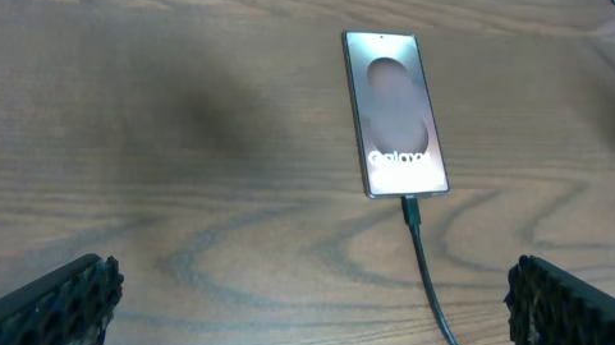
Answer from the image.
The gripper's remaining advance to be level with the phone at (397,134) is 0.262 m.
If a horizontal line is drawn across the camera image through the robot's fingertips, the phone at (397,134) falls above it.
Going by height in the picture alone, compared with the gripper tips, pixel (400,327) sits lower.
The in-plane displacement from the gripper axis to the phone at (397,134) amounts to 0.074 m right and 0.091 m down.
